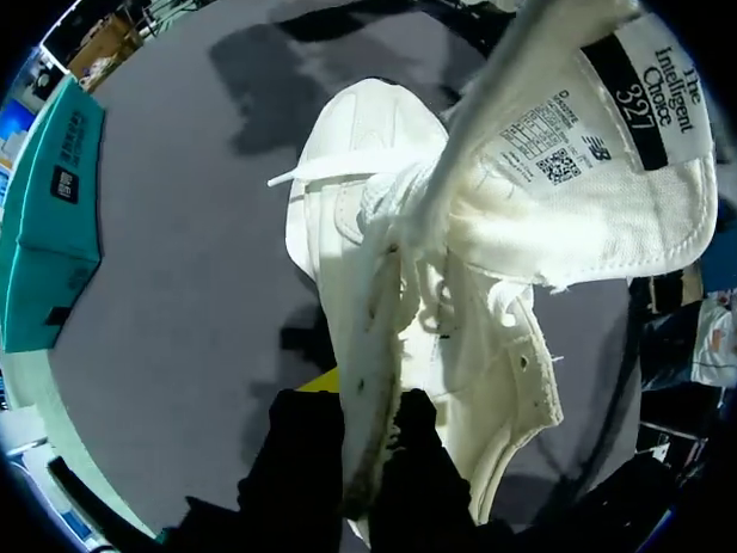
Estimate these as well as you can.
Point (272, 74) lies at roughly 8.6 inches from the camera.
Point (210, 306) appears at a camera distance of 7.6 inches.
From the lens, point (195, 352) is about 7.4 inches away.
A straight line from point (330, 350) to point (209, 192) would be 7.4 inches long.
